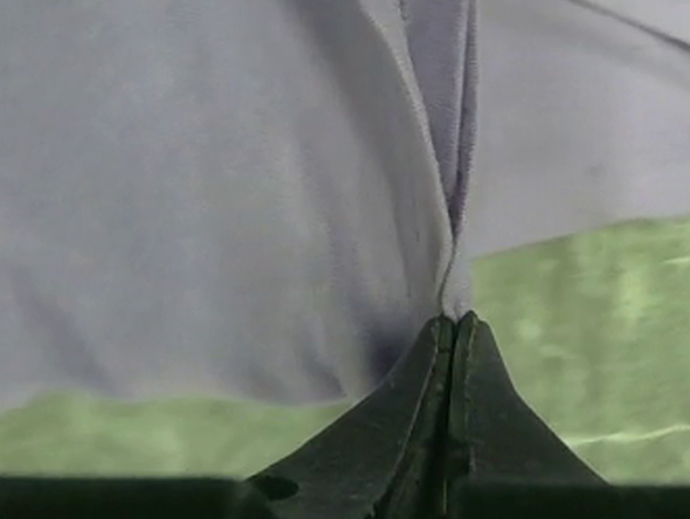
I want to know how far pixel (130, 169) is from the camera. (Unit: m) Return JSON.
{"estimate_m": 0.19}
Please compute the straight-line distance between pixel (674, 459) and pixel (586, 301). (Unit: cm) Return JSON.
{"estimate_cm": 8}
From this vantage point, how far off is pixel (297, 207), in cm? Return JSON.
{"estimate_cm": 20}
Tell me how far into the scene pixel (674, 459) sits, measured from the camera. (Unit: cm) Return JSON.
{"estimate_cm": 27}
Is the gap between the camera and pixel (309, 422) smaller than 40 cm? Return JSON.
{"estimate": true}
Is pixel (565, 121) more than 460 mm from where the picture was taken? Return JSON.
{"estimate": false}
